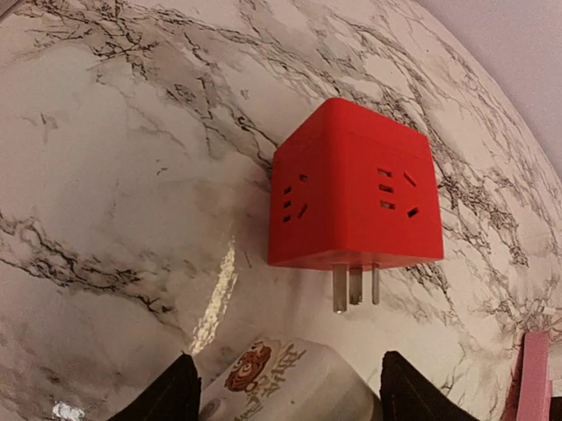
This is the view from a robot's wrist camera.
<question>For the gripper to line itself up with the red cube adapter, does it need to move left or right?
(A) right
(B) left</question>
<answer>(A) right</answer>
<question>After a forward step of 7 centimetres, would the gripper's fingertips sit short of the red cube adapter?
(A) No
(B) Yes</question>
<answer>(A) No</answer>
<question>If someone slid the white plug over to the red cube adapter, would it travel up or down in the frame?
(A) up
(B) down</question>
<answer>(A) up</answer>
